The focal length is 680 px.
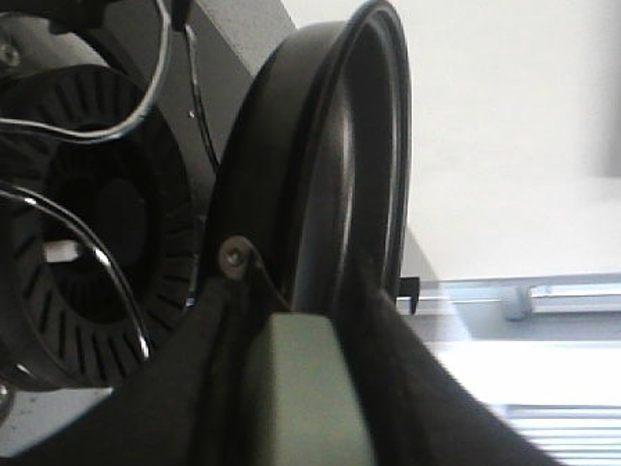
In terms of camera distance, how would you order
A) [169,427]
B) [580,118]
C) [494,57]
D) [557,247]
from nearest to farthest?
1. [169,427]
2. [494,57]
3. [580,118]
4. [557,247]

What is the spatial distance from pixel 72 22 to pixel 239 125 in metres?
0.130

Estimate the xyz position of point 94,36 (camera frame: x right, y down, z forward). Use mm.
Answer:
(-87, -79, 267)

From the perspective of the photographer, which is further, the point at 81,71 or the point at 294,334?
the point at 81,71

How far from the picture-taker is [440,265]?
1168 mm

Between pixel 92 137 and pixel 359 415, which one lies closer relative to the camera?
pixel 359 415

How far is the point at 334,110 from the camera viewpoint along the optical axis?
0.267 metres

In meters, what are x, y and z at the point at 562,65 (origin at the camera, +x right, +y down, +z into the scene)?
(0.219, -0.146, 0.589)

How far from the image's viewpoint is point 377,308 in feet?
0.353

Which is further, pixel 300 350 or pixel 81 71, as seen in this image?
pixel 81 71

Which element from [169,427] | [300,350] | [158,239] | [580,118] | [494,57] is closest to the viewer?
[169,427]

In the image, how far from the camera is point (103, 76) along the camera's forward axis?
23.9cm

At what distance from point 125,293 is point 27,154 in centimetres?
6.2

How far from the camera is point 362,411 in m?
0.094

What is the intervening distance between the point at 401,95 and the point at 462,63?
0.341 metres

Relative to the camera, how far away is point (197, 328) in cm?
10.0

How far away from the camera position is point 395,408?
84 millimetres

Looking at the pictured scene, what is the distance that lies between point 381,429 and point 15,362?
0.509 ft

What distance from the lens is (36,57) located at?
0.242 meters

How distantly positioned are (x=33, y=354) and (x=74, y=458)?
151 millimetres

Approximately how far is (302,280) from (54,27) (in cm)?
13.6

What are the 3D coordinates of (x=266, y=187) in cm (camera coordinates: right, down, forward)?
(-1.0, -1.0, 15.2)

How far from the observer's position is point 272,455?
0.079m
